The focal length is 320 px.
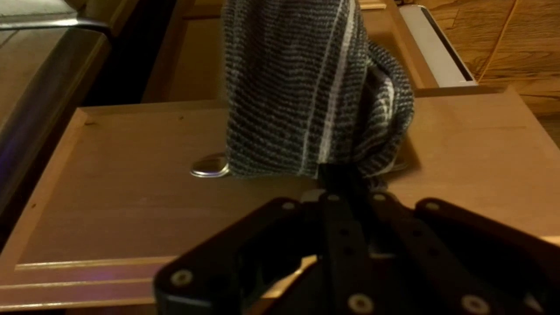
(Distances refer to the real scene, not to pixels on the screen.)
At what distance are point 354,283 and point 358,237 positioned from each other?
20 mm

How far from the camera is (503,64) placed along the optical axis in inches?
44.13

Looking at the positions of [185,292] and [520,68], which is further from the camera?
[520,68]

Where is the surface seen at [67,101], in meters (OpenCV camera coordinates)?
(-0.206, -0.056, 0.310)

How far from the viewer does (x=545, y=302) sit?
8.6 cm

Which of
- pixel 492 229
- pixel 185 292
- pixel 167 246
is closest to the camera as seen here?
pixel 185 292

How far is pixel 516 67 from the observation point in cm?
113.2

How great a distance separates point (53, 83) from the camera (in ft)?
1.03

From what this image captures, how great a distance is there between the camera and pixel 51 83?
12.30 inches

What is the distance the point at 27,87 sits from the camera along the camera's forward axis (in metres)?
0.30

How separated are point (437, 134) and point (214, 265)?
178 millimetres

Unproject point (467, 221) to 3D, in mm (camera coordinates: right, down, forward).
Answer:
(62, 21, 107)

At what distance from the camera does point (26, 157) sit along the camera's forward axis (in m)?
0.26

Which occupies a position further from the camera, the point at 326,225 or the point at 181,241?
the point at 181,241

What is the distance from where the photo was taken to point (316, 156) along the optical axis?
0.516 feet

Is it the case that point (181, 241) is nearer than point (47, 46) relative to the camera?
Yes

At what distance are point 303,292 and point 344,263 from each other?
1.3cm

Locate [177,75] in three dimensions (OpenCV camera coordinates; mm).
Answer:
(-138, -112, 427)

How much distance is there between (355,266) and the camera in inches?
3.17

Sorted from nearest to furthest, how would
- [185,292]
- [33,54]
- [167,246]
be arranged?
[185,292], [167,246], [33,54]

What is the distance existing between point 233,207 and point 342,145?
7.0 centimetres

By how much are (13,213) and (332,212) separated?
0.25m
